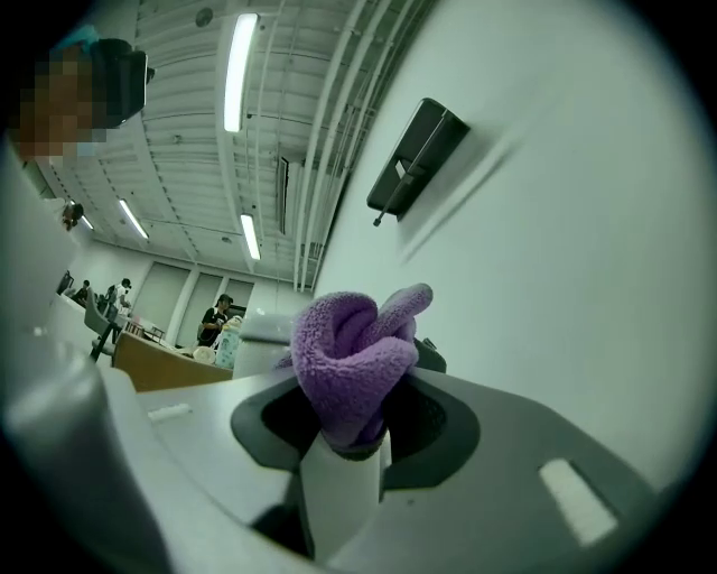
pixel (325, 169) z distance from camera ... 1.67 m
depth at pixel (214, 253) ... 3.41 m
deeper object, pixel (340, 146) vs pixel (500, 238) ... pixel (340, 146)
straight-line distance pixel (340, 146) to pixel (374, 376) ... 2.10 m
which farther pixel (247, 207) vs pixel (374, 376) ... pixel (247, 207)
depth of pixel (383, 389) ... 0.07 m
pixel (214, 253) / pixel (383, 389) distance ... 4.88 m
